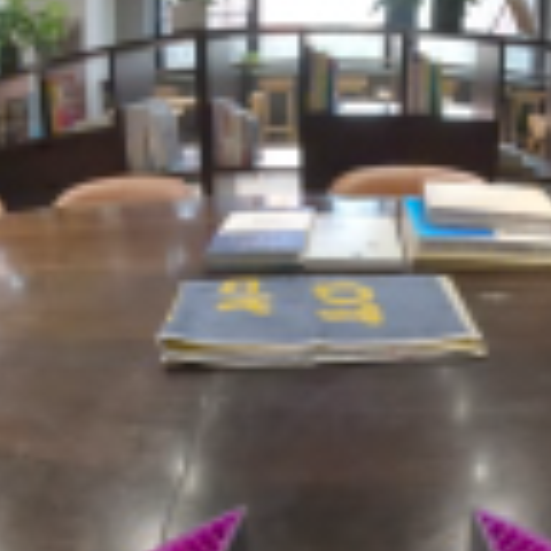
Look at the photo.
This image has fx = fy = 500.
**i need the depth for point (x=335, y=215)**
The range from the camera to point (x=335, y=215) is 0.91m.

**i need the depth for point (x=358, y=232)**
The range from the camera to point (x=358, y=232) is 0.83m.

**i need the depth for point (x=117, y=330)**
The range from the camera to point (x=117, y=330) is 0.62m.

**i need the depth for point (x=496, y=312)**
The range from the camera to point (x=496, y=312) is 0.60m.

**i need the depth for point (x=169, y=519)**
The range from the camera to point (x=169, y=519) is 0.35m.

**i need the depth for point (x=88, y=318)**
The range from the camera to point (x=88, y=318) is 0.66m.

